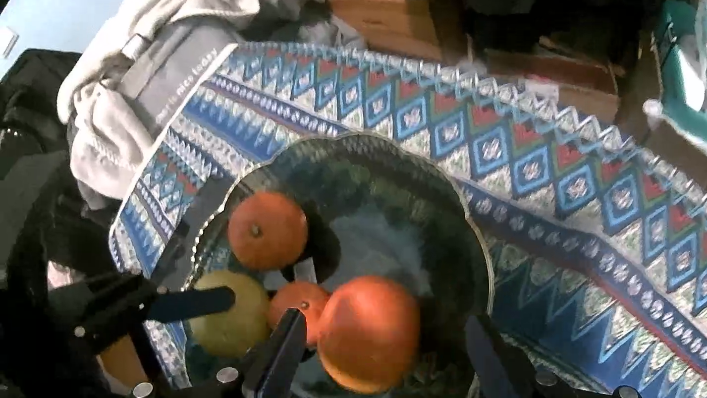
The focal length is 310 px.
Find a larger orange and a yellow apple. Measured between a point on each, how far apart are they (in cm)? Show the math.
Larger orange: pixel (367, 347), depth ≈ 14.2 cm
Yellow apple: pixel (227, 333), depth ≈ 19.0 cm
Gap across the image ≈ 10.5 cm
Depth gap = 19.0 - 14.2 = 4.8 cm
Straight-line distance = √(gap across the image² + depth gap²) = √(10.5² + 4.8²) = 11.5 cm
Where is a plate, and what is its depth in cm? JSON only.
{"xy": [384, 212], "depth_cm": 23.5}
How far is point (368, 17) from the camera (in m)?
0.64
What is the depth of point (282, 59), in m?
0.32
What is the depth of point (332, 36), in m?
0.68
